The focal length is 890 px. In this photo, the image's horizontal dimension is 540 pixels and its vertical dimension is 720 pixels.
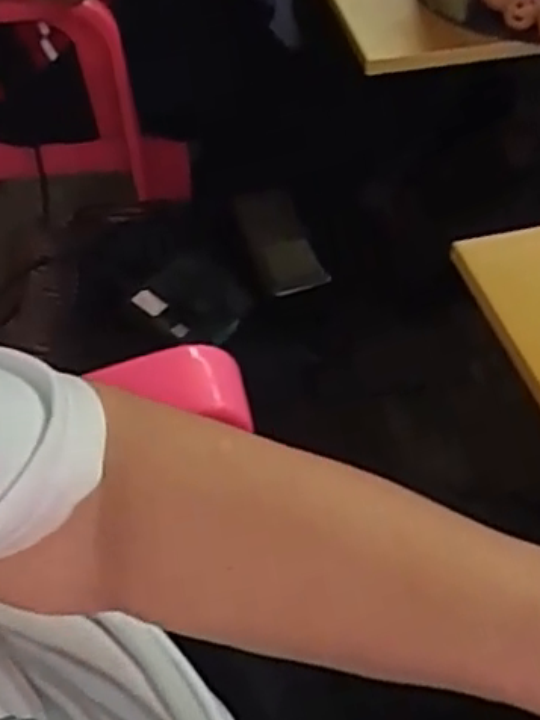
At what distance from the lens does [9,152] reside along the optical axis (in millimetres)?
987

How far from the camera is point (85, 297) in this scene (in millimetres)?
712

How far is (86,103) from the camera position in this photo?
0.95 m

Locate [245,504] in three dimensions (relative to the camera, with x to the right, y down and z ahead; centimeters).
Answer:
(-0.8, 4.7, 30.0)

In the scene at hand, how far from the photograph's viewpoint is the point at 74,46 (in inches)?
34.15

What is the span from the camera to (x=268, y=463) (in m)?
0.31

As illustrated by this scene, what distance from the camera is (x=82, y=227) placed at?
84.3cm

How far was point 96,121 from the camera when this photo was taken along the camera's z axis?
948 millimetres

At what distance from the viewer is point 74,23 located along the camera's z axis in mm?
819

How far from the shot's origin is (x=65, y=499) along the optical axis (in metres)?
0.29
